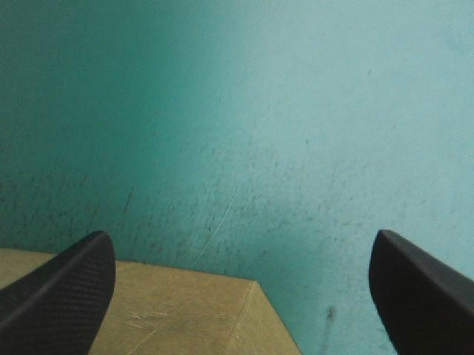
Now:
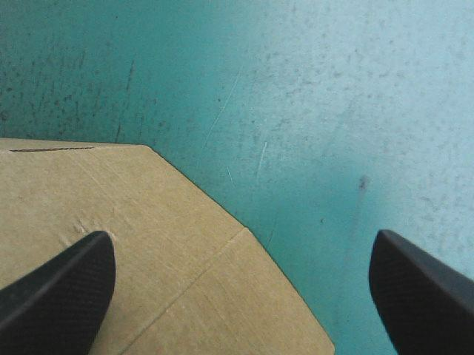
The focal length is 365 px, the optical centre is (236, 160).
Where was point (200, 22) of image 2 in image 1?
[197, 160]
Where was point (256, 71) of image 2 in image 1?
[243, 207]
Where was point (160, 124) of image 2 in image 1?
[152, 246]
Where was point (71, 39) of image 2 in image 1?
[75, 160]
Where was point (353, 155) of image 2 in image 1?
[323, 288]
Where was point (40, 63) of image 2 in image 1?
[39, 178]
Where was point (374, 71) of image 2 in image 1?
[339, 218]
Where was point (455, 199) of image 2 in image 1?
hidden
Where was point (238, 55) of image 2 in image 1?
[229, 191]
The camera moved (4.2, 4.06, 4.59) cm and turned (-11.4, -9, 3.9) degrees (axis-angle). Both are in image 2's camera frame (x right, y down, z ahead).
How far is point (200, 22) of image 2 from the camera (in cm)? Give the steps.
Same point in image 1: (197, 160)
Lens distortion: small
With the camera's turn undone = (197, 160) rotated by (11.4, 9, -3.9) degrees = (252, 87)
Disparity in y = 87 - 22 = 65 px
Pixels from centre = 87 - 160 = -73 px
Depth = (focal length · move down - pixels from centre · move ahead) / disparity = (365 · 4.06 - (-73) · 4.59) / 65 = (1481.9 - (-335.07)) / 65 = 1816.97 / 65 = 28.0 cm
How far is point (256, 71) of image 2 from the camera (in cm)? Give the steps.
Same point in image 1: (243, 207)
Lens distortion: small
With the camera's turn undone = (243, 207) rotated by (11.4, 9, -3.9) degrees = (302, 132)
Disparity in y = 132 - 71 = 61 px
Pixels from centre = 132 - 160 = -28 px
Depth = (focal length · move down - pixels from centre · move ahead) / disparity = (365 · 4.06 - (-28) · 4.59) / 61 = (1481.9 - (-128.52)) / 61 = 1610.42 / 61 = 26.4 cm
